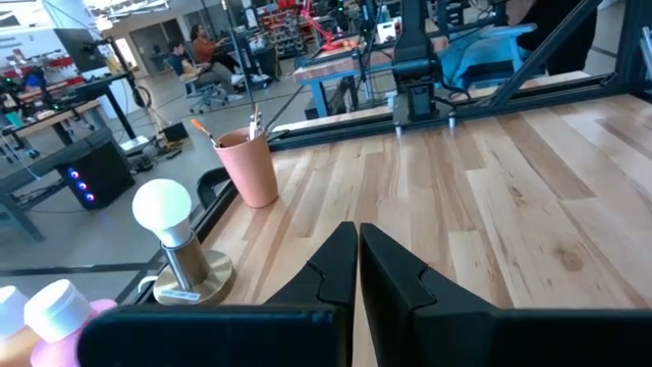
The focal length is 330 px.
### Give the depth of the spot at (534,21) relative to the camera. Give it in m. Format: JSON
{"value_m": 1.602}

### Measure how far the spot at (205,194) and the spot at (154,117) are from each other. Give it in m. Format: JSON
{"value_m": 4.472}

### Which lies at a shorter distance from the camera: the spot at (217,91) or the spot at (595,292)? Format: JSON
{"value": "spot at (595,292)"}

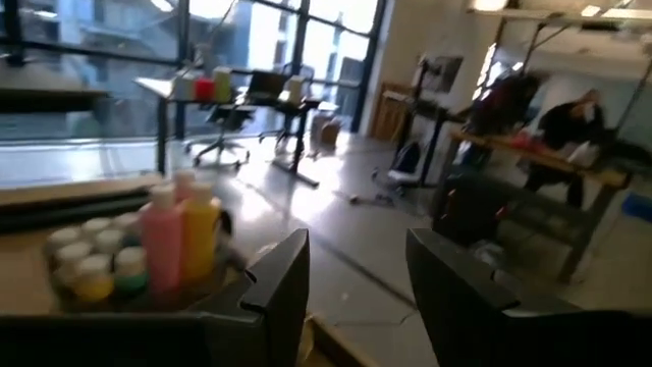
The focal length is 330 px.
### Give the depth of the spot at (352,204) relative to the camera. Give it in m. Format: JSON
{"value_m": 3.044}

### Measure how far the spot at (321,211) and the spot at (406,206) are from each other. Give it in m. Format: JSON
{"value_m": 0.949}

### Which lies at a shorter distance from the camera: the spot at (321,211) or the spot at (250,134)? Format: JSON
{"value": "spot at (321,211)"}

